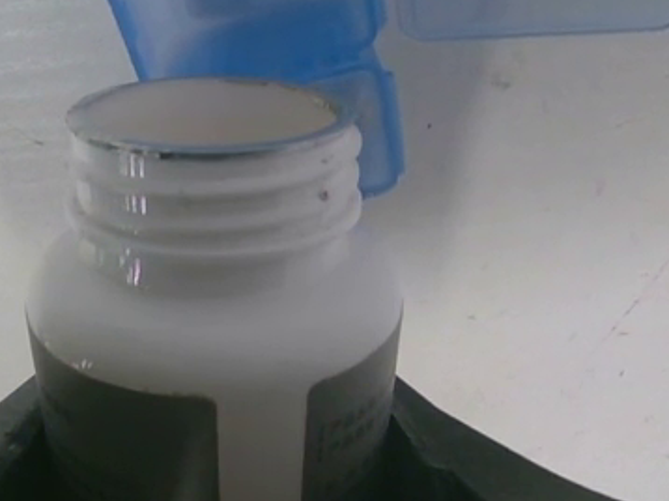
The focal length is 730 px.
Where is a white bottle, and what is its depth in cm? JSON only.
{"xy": [217, 305], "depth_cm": 8.8}
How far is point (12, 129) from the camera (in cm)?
14.7
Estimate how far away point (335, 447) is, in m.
0.096
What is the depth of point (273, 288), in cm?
8.9
